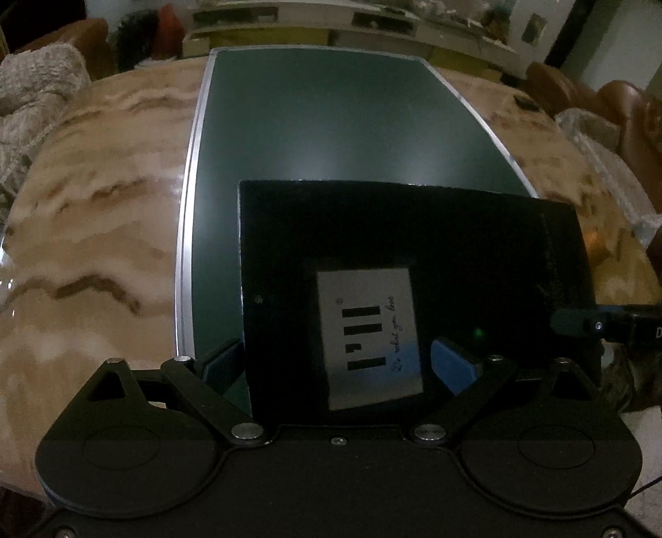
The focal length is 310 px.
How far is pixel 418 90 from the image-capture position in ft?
1.860

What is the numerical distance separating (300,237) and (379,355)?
66 mm

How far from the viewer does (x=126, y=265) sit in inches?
11.15

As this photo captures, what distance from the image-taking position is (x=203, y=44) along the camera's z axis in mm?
1303

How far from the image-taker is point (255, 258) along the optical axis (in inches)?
5.47

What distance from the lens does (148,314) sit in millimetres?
264

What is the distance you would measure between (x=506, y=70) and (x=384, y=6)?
1125mm

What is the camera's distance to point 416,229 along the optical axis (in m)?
0.167

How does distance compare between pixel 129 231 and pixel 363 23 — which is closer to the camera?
pixel 129 231

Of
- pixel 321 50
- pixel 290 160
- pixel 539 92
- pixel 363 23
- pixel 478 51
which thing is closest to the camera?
pixel 290 160

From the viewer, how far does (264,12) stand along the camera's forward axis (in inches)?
50.33

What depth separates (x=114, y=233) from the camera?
0.981 feet

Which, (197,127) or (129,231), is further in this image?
(197,127)

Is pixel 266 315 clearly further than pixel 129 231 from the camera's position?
No

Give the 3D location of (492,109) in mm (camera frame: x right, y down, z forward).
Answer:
(392, -404, 644)

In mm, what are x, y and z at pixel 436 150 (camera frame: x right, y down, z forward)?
(159, -190, 458)

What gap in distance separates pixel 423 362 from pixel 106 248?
35.2cm

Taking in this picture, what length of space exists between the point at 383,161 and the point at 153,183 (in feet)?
1.040

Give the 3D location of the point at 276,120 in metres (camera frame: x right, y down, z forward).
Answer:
(-0.093, -0.222, 0.424)

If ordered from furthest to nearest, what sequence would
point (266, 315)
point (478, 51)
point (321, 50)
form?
point (478, 51)
point (321, 50)
point (266, 315)

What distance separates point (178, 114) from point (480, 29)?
7.777 ft

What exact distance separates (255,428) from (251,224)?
0.106 meters

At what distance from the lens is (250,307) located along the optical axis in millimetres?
129
